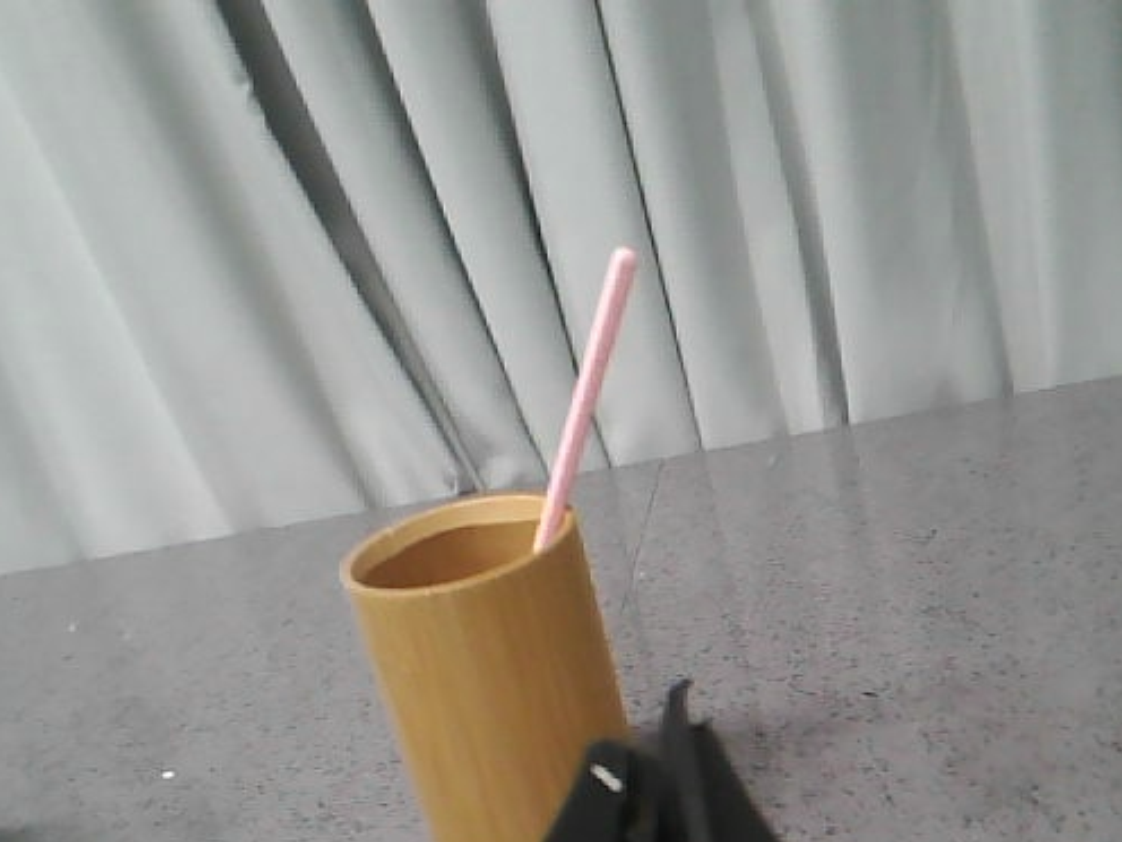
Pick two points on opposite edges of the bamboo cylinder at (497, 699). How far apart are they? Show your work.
True span ≈ 7.5 cm
Edge pixels: (397, 734), (611, 661)
Span in pixels = √((611 - 397)² + (734 - 661)²) = 226 px
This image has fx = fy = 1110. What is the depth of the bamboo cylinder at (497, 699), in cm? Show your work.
Distance = focal length × true span / span in pixels = 1110 × 7.5 / 226 = 36.8 cm
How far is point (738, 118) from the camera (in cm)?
74.0
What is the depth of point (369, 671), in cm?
60.3
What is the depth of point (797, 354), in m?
0.791
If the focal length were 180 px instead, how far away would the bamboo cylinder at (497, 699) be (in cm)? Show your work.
Distance = focal length × true span / span in pixels = 180 × 7.5 / 226 = 6.0 cm
